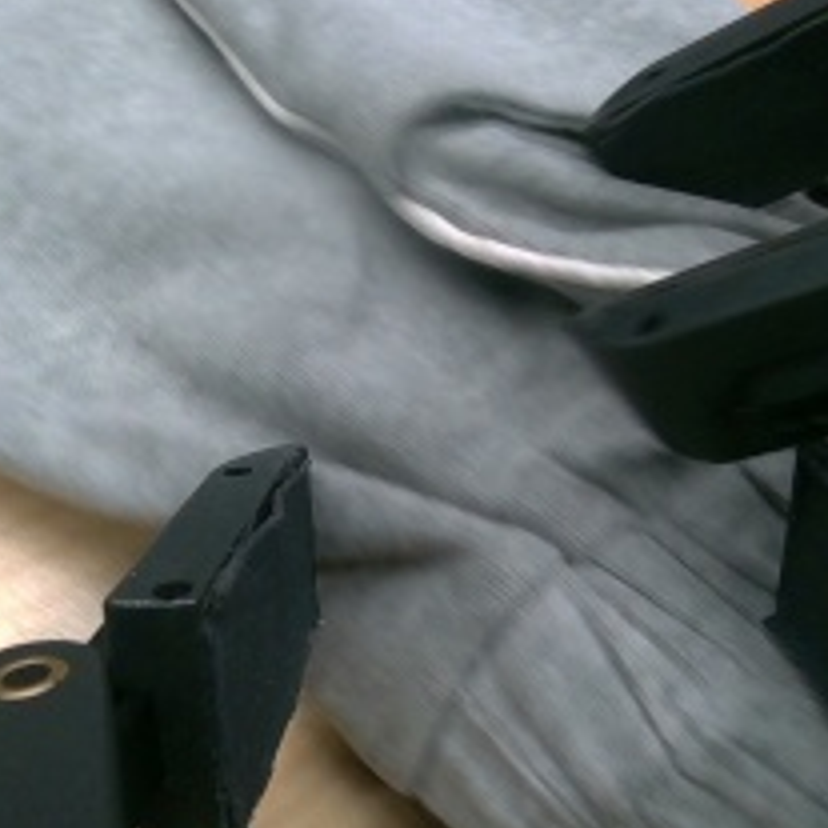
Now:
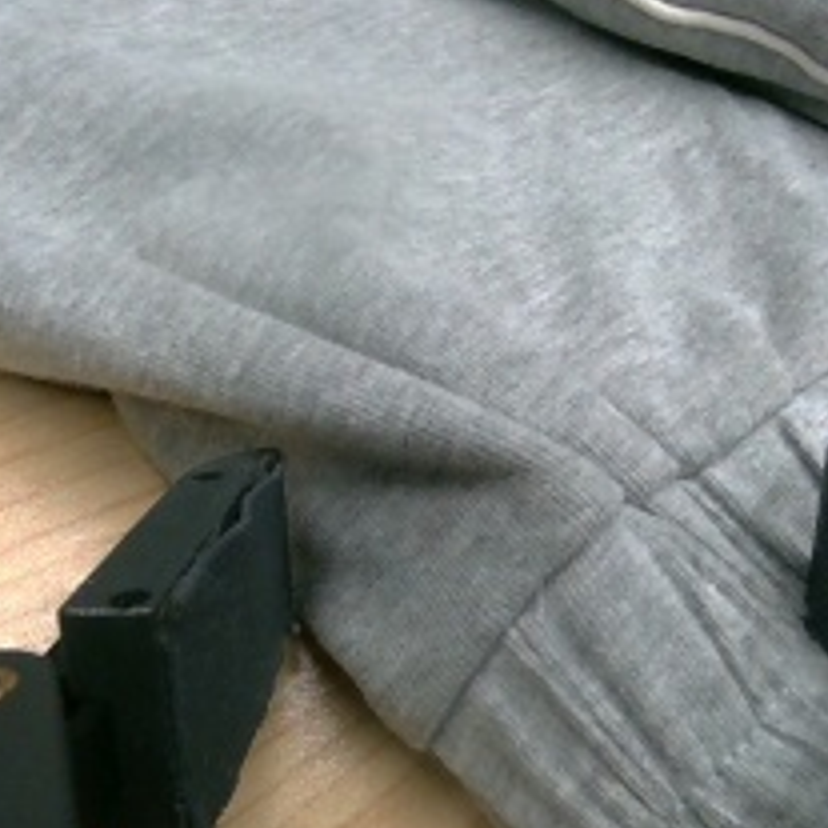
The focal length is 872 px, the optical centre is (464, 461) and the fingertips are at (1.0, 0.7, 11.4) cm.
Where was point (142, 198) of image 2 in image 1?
[137, 288]
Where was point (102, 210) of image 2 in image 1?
[102, 300]
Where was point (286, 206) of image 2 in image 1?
[264, 297]
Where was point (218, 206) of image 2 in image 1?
[205, 296]
